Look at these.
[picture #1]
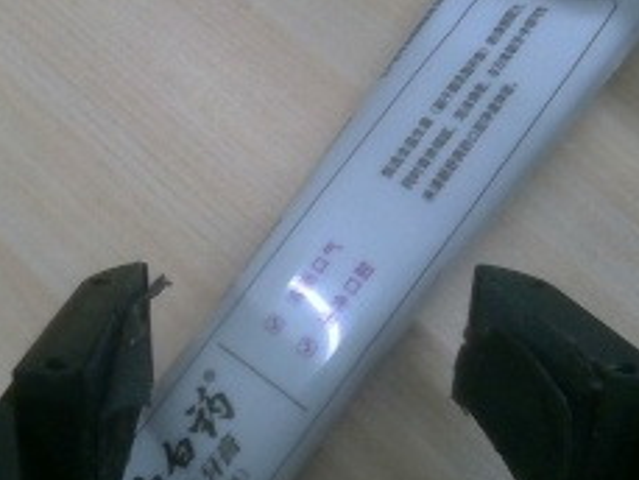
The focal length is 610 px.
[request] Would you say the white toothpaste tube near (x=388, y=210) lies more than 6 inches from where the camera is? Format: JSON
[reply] {"estimate": false}
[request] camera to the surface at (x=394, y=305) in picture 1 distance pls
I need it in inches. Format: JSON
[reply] {"estimate_in": 4.3}
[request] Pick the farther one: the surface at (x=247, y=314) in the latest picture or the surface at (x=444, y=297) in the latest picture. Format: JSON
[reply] {"estimate": "surface at (x=444, y=297) in the latest picture"}
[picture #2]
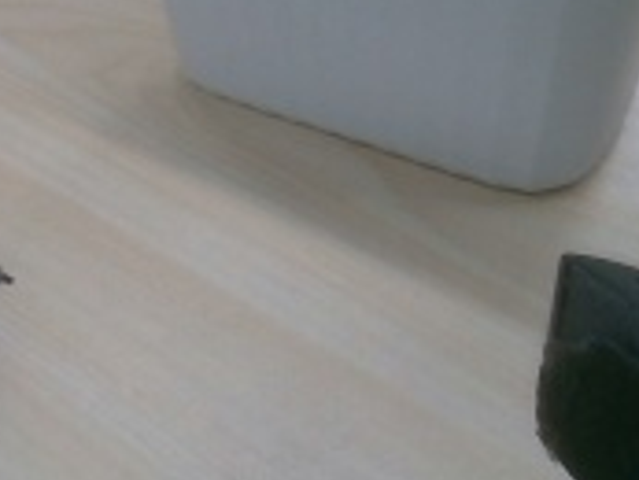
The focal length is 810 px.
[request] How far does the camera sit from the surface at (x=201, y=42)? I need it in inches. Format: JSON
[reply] {"estimate_in": 10.3}
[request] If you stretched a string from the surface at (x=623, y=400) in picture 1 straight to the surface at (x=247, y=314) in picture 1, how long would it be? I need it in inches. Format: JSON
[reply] {"estimate_in": 2.3}
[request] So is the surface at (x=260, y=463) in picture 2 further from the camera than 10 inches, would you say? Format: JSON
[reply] {"estimate": false}
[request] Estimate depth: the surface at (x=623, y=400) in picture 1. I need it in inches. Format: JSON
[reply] {"estimate_in": 2.7}
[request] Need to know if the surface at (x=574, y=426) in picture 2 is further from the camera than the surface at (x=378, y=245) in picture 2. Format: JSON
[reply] {"estimate": false}
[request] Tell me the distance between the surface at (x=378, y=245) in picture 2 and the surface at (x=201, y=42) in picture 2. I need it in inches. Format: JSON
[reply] {"estimate_in": 3.6}
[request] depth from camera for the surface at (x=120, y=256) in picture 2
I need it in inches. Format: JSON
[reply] {"estimate_in": 9.3}
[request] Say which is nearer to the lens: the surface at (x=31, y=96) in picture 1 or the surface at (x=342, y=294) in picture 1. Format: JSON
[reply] {"estimate": "surface at (x=342, y=294) in picture 1"}
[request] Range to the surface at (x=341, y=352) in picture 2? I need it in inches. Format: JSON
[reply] {"estimate_in": 8.3}
